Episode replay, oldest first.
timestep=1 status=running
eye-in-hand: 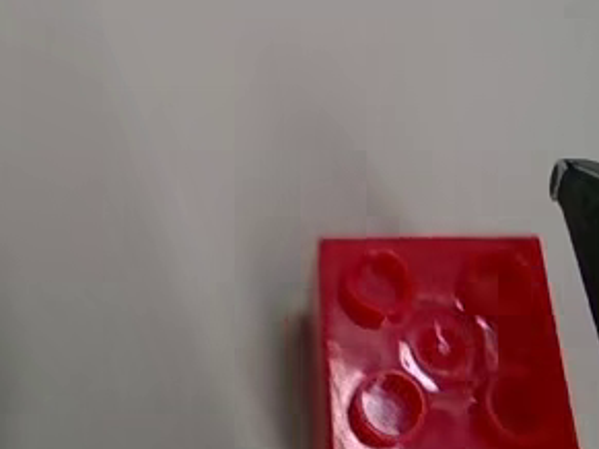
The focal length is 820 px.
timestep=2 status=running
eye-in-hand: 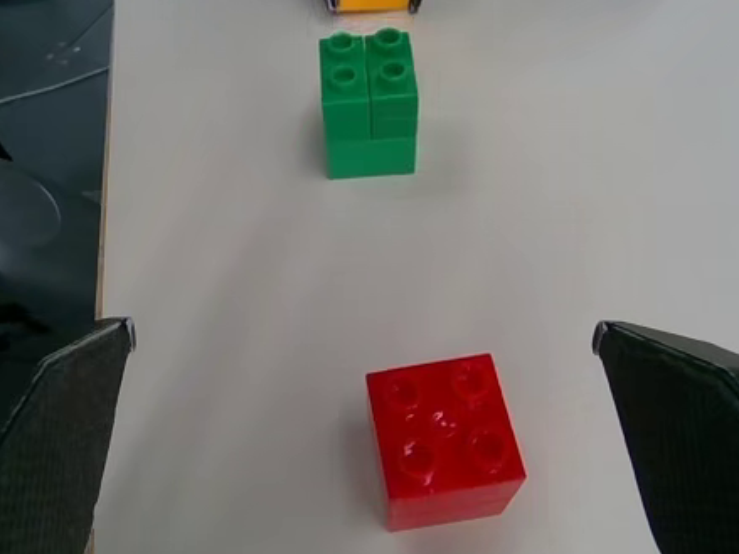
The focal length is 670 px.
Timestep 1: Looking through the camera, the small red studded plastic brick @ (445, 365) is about 0.114 m away.
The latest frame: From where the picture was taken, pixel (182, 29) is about 0.285 m away.
